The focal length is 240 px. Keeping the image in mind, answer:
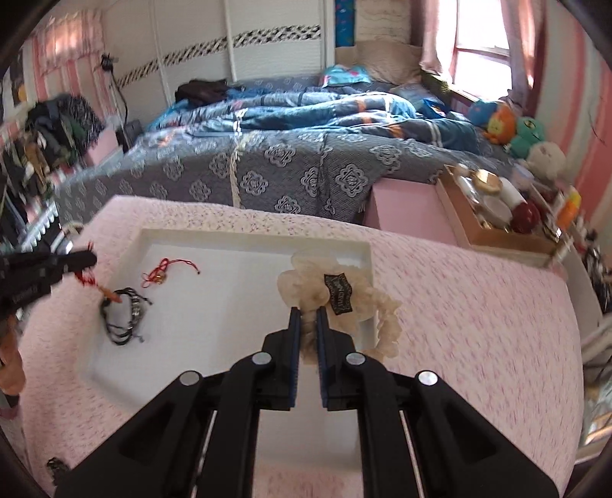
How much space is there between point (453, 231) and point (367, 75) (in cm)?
189.3

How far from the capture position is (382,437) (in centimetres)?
4.1

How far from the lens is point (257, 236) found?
278mm

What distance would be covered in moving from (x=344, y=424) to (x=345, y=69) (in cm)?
233.7

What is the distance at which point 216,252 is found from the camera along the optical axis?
0.984ft

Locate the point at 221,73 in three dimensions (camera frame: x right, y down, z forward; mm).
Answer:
(-925, -1934, 1901)

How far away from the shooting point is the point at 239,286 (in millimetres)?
266

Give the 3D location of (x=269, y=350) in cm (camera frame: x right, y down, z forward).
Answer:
(-1.4, 3.8, 8.4)

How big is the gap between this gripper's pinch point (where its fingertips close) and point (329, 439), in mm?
134

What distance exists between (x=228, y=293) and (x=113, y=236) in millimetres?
298

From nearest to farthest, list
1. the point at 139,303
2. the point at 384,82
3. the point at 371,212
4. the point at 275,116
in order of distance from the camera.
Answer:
the point at 139,303 → the point at 371,212 → the point at 275,116 → the point at 384,82

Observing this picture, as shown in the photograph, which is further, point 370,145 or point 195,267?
point 370,145

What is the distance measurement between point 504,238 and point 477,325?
239 millimetres

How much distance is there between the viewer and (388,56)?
4.926 ft

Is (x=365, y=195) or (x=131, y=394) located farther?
(x=365, y=195)

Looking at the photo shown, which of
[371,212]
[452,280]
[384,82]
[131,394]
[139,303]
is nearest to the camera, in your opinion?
[131,394]

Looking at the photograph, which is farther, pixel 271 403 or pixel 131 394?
pixel 131 394

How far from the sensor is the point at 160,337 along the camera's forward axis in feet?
0.724

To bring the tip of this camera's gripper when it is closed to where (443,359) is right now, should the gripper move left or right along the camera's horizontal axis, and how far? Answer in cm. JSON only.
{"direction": "right", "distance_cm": 14.3}

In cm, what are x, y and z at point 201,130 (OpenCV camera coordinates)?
(-61.1, -70.5, 113.9)

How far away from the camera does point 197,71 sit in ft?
6.121

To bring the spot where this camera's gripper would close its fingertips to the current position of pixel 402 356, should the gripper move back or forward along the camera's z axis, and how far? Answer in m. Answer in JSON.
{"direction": "forward", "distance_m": 0.079}

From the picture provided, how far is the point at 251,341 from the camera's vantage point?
0.224m

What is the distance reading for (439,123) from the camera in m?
0.653

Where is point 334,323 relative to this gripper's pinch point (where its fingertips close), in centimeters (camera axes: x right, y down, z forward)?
(1.5, 0.4, -0.1)

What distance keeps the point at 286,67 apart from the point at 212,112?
46.26 inches

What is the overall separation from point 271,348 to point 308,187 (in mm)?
587
